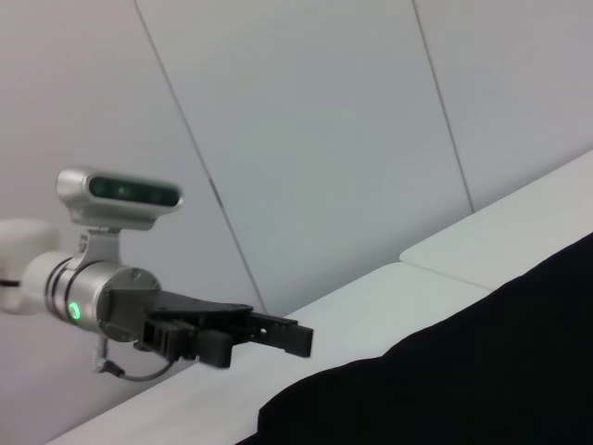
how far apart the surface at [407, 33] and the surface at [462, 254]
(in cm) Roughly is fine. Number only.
34

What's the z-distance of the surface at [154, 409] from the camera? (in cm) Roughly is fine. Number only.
71

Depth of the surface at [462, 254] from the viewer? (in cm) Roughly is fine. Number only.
79

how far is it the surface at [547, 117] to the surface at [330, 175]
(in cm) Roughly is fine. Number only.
40

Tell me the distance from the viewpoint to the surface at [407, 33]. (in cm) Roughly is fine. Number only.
85

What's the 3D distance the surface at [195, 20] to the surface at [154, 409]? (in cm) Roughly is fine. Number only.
51

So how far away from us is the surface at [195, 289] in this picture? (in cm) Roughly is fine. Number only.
83

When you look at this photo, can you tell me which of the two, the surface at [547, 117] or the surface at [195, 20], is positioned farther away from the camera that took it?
surface at [547, 117]

